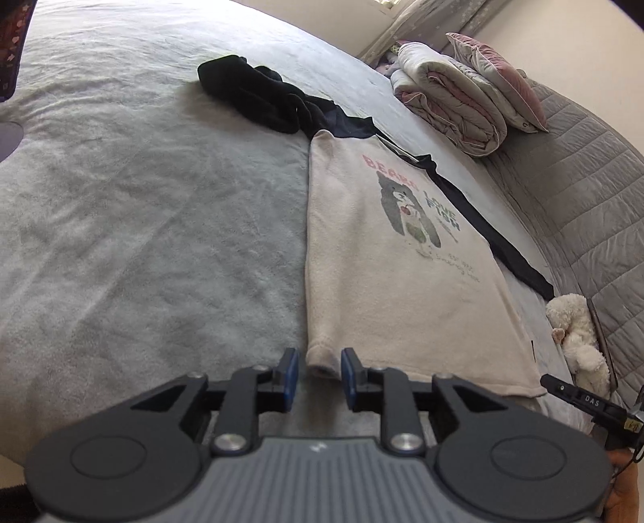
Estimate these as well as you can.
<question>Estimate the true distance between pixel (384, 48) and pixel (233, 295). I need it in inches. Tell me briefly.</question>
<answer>Somewhere around 99.2 inches.</answer>
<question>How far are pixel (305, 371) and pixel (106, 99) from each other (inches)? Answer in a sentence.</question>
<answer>They're about 11.7 inches apart.</answer>
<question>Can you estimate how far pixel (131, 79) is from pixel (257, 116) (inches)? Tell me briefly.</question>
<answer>6.3 inches</answer>
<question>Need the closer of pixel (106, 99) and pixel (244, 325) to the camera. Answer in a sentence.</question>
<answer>It looks like pixel (244, 325) is nearer.</answer>
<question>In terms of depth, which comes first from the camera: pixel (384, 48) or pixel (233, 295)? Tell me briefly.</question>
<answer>pixel (233, 295)</answer>
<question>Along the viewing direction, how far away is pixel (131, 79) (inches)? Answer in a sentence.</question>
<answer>It's about 8.9 inches away.</answer>
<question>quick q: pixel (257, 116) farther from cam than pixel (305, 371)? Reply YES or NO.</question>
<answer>YES</answer>
